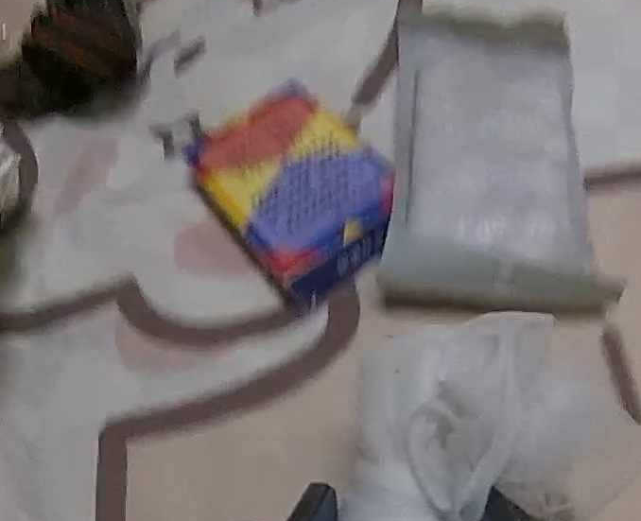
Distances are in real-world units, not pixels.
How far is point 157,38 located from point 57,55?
70mm

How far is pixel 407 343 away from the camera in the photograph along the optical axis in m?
0.14

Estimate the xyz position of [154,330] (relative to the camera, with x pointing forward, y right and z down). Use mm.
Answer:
(269, -65, 26)

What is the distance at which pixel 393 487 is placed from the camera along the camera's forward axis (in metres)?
0.13

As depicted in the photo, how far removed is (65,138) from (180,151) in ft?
0.25

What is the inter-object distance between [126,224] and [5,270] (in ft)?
0.21

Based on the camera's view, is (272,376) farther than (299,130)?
No

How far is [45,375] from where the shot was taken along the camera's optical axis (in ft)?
0.89

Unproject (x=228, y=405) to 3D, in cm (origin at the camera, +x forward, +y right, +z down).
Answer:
(24.4, -3.3, 5.0)

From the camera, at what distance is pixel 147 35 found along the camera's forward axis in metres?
0.39

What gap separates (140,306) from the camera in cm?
27.7

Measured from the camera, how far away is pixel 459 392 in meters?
0.13

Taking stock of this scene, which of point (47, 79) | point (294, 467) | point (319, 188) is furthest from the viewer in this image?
point (47, 79)

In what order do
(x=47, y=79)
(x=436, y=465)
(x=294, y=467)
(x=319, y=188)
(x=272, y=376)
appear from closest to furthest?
(x=436, y=465)
(x=294, y=467)
(x=272, y=376)
(x=319, y=188)
(x=47, y=79)

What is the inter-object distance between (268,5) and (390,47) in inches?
3.29

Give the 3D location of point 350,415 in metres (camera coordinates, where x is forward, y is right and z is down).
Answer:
(0.233, 0.010, 0.052)

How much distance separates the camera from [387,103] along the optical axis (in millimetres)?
308

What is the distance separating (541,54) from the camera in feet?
0.96

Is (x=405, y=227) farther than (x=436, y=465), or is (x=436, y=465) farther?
(x=405, y=227)

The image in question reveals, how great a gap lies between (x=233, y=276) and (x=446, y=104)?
0.354 feet

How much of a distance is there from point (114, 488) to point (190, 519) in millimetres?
32

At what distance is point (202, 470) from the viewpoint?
23.3cm

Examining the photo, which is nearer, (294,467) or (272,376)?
(294,467)
